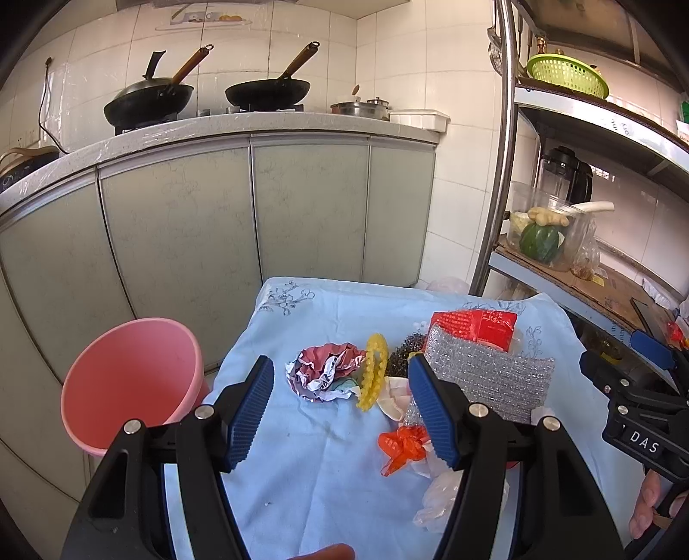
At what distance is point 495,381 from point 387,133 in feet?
2.78

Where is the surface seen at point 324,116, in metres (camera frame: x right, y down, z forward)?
(-0.052, -0.492, 0.622)

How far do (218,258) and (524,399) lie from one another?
0.71m

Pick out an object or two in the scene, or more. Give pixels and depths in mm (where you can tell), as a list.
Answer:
- light blue cloth [327, 469]: 184 mm
- orange plastic scrap [402, 443]: 179 mm
- pink bin [128, 379]: 306 mm
- yellow knobbed ring [373, 370]
- silver scouring cloth [495, 379]: 185 mm
- crumpled foil wrapper [323, 372]: 230 mm

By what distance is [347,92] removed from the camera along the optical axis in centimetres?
115.9

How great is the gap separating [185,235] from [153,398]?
1.313 feet

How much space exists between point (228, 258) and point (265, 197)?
19.2 cm

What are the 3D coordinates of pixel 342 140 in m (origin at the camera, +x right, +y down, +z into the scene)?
(0.000, -0.458, 0.709)

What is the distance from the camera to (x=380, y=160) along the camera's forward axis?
2.708ft

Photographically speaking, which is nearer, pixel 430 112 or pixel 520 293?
pixel 520 293

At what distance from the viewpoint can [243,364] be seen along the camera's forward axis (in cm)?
26.9

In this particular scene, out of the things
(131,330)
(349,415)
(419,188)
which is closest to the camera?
(349,415)

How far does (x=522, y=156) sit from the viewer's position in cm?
67.6

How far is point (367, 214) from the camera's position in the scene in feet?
2.97

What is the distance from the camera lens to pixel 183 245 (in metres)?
0.58

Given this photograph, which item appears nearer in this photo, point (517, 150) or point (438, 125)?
point (517, 150)

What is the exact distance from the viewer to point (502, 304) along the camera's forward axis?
361 millimetres

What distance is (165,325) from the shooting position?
0.31 metres
